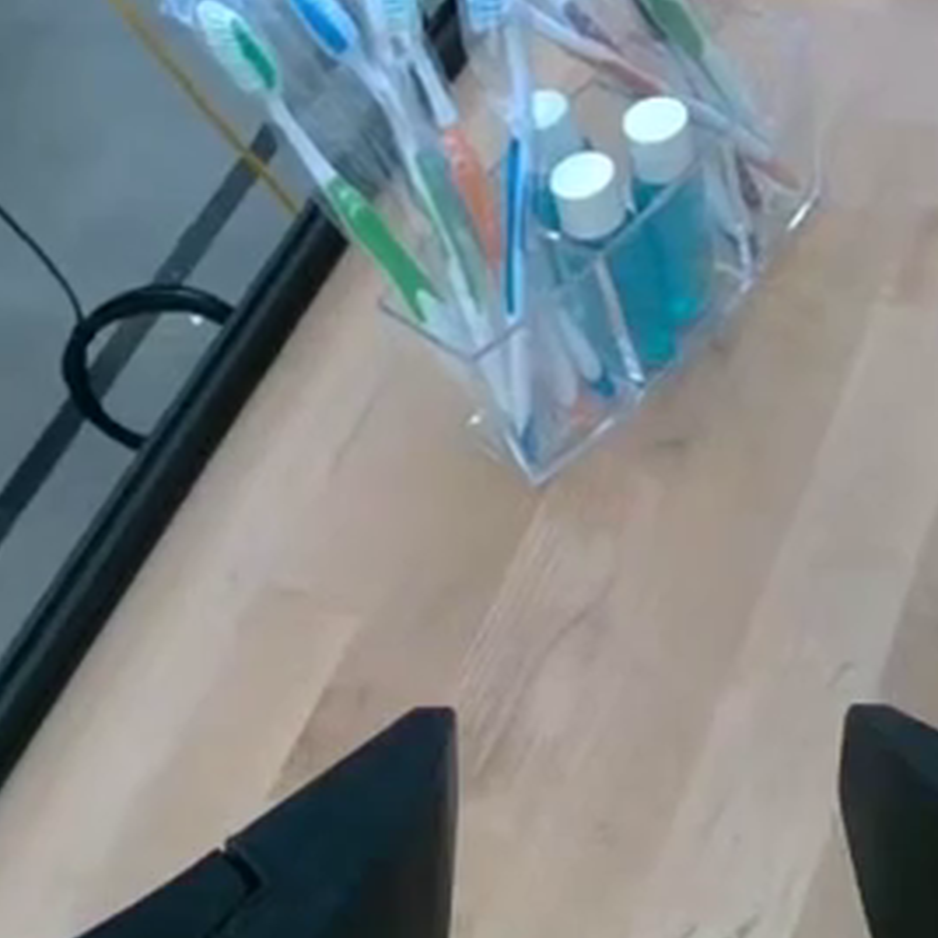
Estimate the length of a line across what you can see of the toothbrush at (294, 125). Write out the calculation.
Actual span ~ 12.6 cm
Opposite edges: (206, 2), (440, 329)
Span in the image = sqrt((440 - 206)**2 + (329 - 2)**2) = 402 px
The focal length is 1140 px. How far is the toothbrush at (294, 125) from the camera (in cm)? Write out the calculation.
Depth = focal length * actual span / span in the image = 1140 * 12.6 / 402 = 35.7 cm
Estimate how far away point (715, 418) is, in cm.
43.6
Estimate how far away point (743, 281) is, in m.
0.458
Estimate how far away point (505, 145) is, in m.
0.384
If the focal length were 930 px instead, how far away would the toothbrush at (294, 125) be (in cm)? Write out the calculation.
Depth = focal length * actual span / span in the image = 930 * 12.6 / 402 = 29.1 cm
